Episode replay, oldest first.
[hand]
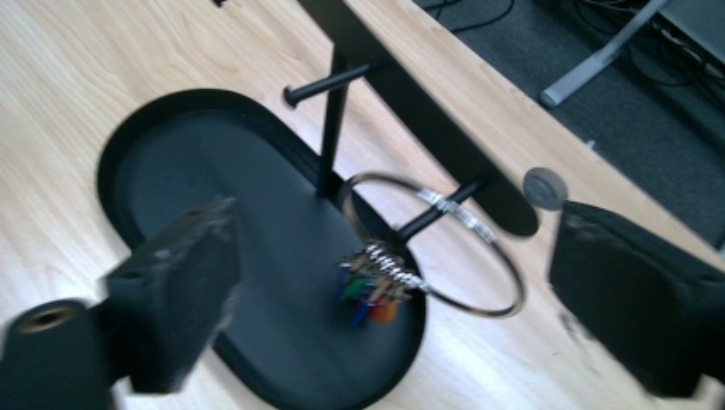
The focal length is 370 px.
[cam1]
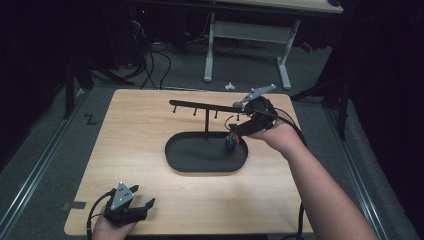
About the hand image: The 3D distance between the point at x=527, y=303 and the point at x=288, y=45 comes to 0.35 m.
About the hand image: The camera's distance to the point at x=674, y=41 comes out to 1.38 m.
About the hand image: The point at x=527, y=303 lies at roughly 0.33 m from the camera.
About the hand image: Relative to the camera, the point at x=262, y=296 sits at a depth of 0.29 m.
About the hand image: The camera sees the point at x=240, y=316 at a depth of 0.28 m.
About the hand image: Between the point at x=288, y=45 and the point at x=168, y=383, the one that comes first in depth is the point at x=168, y=383.
